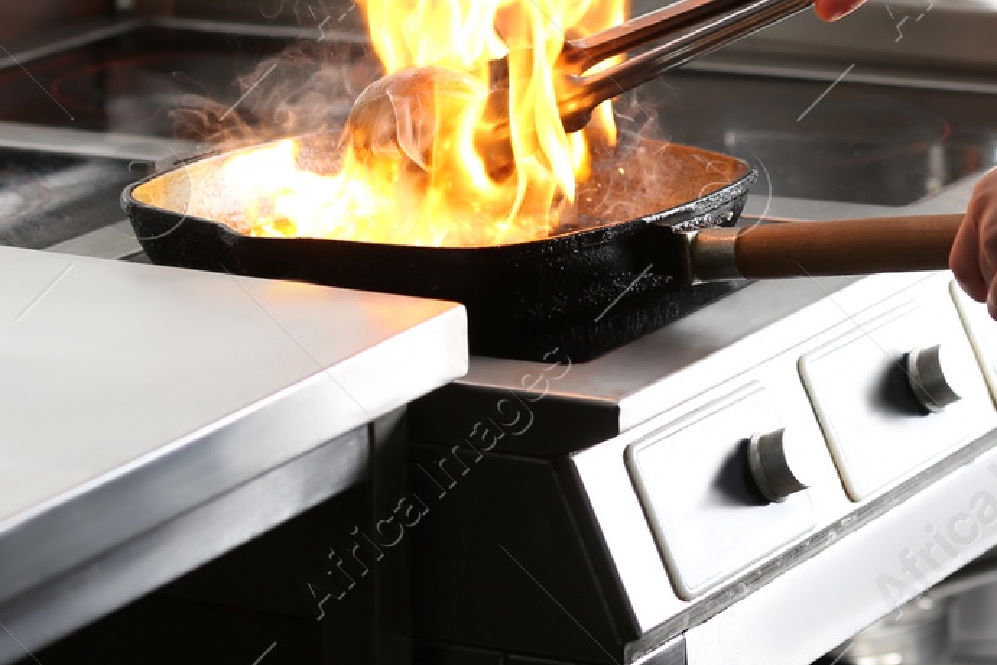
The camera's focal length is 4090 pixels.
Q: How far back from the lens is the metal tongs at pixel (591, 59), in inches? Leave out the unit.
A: 72.8
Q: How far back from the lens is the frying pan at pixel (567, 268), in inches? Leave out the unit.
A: 69.0
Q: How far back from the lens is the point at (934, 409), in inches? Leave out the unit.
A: 74.2
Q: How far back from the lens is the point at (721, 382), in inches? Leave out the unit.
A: 70.0
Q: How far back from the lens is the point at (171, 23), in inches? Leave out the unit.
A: 96.1
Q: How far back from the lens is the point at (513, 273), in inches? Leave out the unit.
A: 68.8
